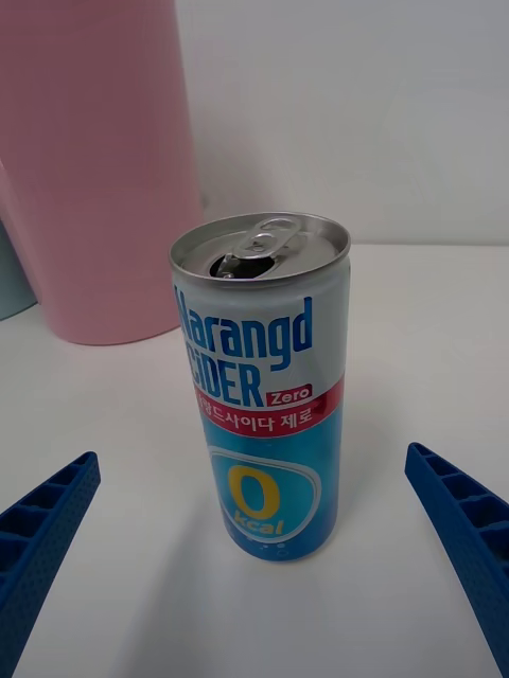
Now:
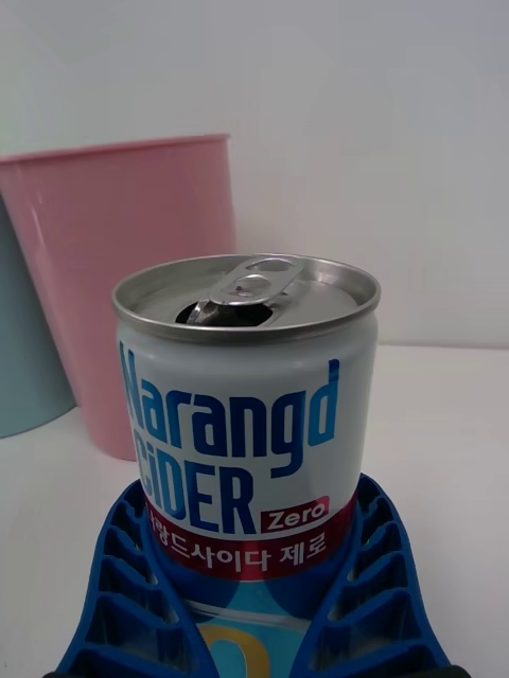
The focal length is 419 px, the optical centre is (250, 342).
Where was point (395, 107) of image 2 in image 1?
out of view
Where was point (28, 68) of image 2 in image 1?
out of view
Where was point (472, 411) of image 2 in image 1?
[426, 296]
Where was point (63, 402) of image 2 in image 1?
[22, 299]
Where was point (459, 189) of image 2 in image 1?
[426, 67]
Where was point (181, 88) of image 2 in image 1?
out of view
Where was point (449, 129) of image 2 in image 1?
out of view
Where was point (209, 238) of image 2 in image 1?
[156, 102]
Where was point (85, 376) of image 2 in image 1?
[37, 256]
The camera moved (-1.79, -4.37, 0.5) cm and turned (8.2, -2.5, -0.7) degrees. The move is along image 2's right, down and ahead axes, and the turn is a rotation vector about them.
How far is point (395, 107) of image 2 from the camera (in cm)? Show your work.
In image 1: out of view, so can't triangulate
Estimated depth ~ 35.2 cm
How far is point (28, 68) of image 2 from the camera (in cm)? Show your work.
In image 1: out of view, so can't triangulate
Estimated depth ~ 42.9 cm
